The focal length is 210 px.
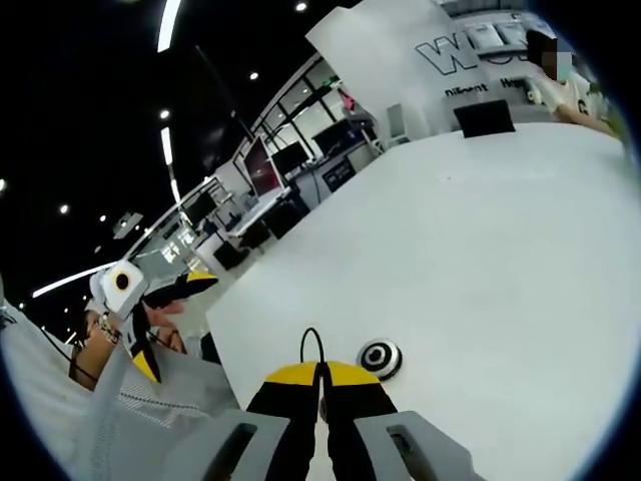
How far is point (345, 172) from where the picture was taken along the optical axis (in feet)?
7.065

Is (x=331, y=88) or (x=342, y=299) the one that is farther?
(x=331, y=88)

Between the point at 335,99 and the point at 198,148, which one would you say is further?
the point at 198,148

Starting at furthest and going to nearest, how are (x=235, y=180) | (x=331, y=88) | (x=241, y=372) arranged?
(x=235, y=180) > (x=331, y=88) > (x=241, y=372)

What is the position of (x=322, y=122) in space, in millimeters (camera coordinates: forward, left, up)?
(3158, 8, 2328)

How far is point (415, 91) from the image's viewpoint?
1.532 metres

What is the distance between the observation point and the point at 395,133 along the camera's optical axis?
1902 millimetres

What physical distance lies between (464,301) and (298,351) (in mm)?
213

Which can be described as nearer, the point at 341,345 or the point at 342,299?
the point at 341,345

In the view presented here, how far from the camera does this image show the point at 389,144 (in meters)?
2.069

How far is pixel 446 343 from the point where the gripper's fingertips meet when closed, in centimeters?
12.3

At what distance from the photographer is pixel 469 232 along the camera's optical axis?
25.5 cm

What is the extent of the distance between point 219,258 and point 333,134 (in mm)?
2665

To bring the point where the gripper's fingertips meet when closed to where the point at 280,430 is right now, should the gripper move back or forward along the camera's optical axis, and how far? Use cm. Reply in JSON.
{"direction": "back", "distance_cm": 8.0}

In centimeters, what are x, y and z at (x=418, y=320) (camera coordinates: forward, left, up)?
(20.5, -10.3, -6.8)

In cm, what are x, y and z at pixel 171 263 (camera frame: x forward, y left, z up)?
(398.8, 346.0, -14.3)

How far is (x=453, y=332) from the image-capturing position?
0.556 ft

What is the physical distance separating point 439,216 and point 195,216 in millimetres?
3421

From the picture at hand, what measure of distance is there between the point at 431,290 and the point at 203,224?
3.759 m

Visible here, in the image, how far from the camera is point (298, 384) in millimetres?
76

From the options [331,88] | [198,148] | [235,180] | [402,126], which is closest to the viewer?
[402,126]

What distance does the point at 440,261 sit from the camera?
251 mm

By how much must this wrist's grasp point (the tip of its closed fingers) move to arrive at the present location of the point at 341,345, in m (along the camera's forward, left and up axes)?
(0.111, -0.018, -0.043)

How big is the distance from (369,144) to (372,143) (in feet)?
0.127

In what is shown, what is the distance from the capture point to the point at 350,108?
197.0 cm

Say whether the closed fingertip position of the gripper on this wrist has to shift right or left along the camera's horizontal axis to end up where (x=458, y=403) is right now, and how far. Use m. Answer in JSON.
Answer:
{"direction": "right", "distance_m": 0.106}

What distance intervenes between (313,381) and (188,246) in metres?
5.112
